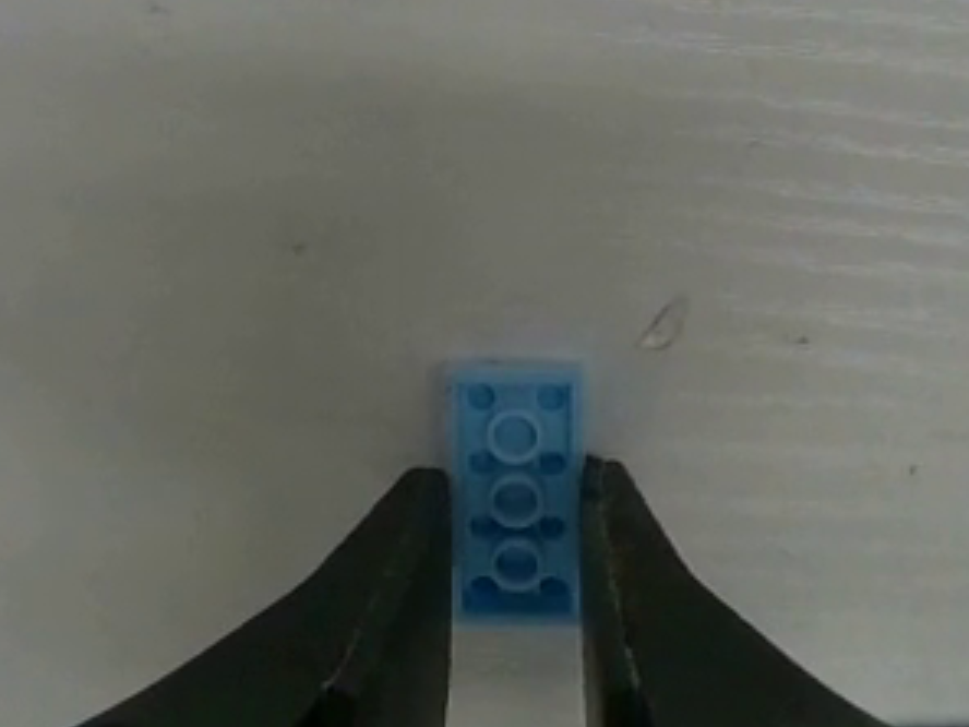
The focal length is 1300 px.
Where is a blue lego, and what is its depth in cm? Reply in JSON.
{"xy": [515, 414], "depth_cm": 14.7}
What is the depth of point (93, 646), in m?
0.162
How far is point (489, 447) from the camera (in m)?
0.149
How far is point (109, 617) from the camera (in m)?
0.160
